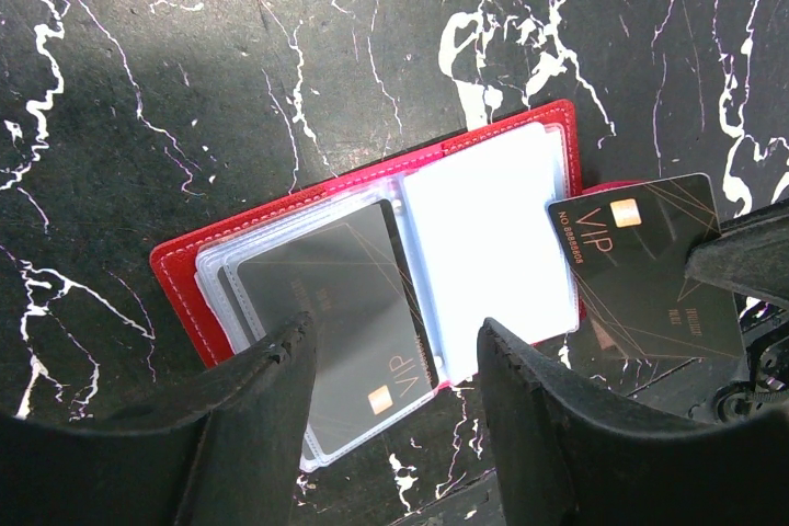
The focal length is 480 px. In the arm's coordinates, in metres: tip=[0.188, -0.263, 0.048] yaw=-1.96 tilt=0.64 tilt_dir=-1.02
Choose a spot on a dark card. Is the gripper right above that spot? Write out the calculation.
Dark card: pixel (642, 274)
Going straight down, the gripper lands at: (373, 299)
Gap right in the picture ≈ 0.099 m
Gap up in the picture ≈ 0.003 m
Picture right, in the arm's axes = (cos(yaw), sin(yaw)) = (cos(-1.96), sin(-1.96)) = (-0.379, -0.925)
Picture up, in the arm's axes = (-sin(yaw), cos(yaw)) = (0.925, -0.379)
Move = gap right · picture right + gap up · picture up = 0.099 · (-0.379, -0.925) + 0.003 · (0.925, -0.379) = (-0.035, -0.093) m
New position = tip + move = (0.188, -0.263) + (-0.035, -0.093) = (0.153, -0.356) m
Distance to move = √((-0.035)² + (-0.093)²) = 0.099 m
Lined up (within 0.02 m)? 0.099 ≥ 0.02, so no
